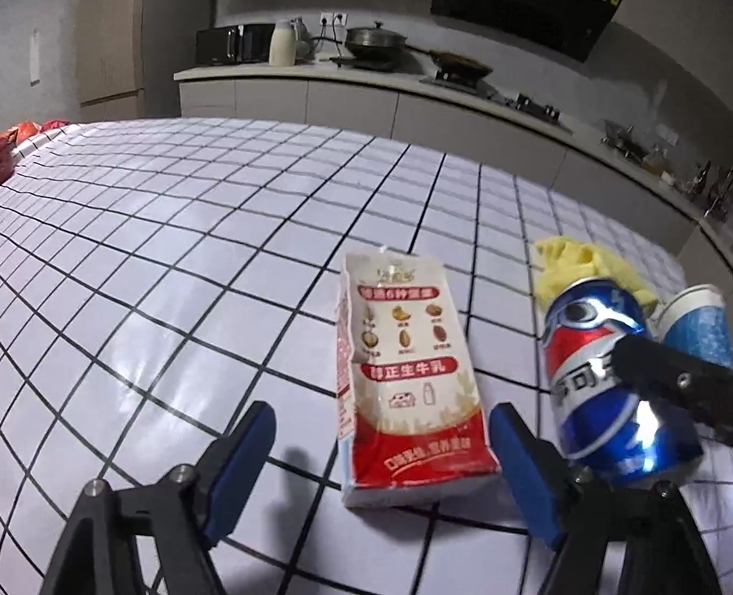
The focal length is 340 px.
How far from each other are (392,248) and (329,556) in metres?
0.18

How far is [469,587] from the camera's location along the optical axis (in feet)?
0.28

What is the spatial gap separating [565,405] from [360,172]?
10.43 inches

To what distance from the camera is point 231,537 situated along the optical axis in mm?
91

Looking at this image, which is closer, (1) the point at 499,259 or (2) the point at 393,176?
(1) the point at 499,259

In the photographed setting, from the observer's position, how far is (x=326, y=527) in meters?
0.10

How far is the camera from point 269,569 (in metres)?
0.09

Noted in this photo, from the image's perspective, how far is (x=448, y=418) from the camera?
10.7 centimetres

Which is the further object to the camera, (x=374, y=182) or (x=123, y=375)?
(x=374, y=182)

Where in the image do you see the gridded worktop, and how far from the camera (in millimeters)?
(172,253), 195 millimeters

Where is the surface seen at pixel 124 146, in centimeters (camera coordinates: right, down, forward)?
(-34.5, -22.0, 34.3)

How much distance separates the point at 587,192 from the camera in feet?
3.99

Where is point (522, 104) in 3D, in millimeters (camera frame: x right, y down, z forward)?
(727, -935, 1257)

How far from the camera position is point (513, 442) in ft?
0.28

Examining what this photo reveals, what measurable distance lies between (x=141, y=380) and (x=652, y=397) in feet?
0.72

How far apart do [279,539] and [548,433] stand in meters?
0.13

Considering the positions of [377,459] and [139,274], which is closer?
[377,459]

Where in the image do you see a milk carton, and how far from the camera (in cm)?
[411,378], 11.8 cm

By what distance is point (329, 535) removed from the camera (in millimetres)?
98
